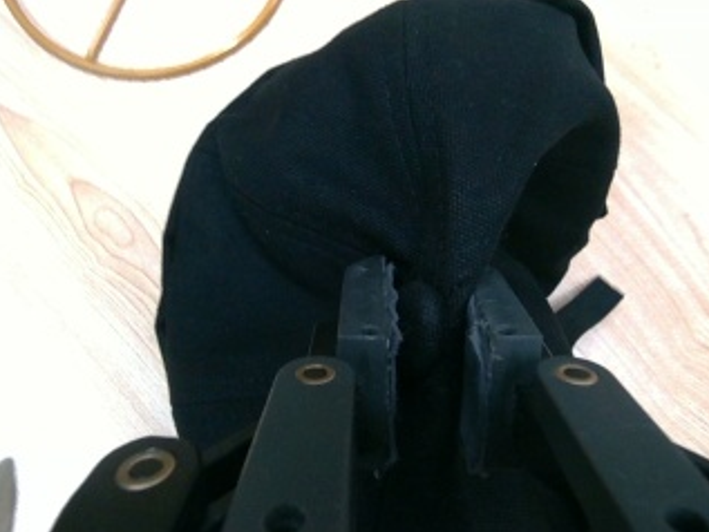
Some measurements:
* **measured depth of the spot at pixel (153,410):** 235 mm
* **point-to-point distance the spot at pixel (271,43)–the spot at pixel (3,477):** 249 mm
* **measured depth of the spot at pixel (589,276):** 251 mm
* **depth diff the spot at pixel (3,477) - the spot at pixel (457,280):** 141 mm
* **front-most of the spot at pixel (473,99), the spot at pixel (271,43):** the spot at pixel (473,99)
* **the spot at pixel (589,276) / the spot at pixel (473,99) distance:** 192 mm
